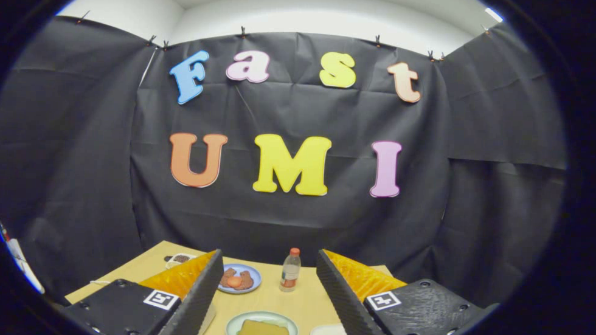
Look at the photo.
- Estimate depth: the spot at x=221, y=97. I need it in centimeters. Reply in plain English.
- From the lens, the spot at x=221, y=97 is about 91.1 cm away.
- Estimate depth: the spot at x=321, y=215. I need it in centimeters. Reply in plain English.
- From the lens, the spot at x=321, y=215 is about 92.3 cm away.
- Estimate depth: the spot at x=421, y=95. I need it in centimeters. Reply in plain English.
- From the lens, the spot at x=421, y=95 is about 88.3 cm away.
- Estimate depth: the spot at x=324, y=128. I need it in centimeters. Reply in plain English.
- From the lens, the spot at x=324, y=128 is about 91.6 cm away.
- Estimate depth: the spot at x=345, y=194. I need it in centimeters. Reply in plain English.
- From the lens, the spot at x=345, y=194 is about 91.8 cm away.
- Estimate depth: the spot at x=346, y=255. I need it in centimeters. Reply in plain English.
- From the lens, the spot at x=346, y=255 is about 92.7 cm away.
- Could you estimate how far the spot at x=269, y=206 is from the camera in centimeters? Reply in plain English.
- The z-distance from the camera to the spot at x=269, y=206 is 92.0 cm.
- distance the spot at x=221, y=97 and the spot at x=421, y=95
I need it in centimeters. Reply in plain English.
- Measured point to point, the spot at x=221, y=97 and the spot at x=421, y=95 are 112.5 cm apart.
